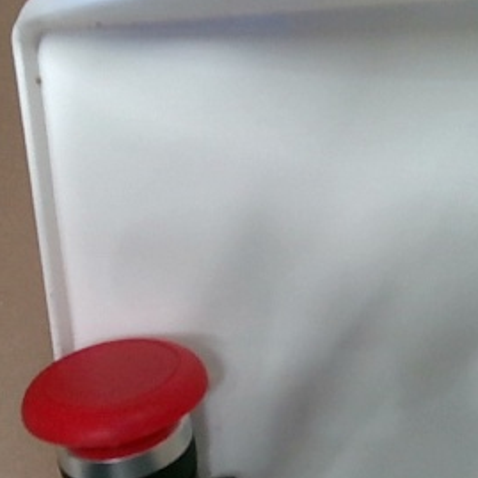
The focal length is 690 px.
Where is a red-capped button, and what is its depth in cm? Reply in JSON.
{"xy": [111, 398], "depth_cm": 14.1}
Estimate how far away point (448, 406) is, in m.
0.171
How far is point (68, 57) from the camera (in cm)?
16.4
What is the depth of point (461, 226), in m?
0.158
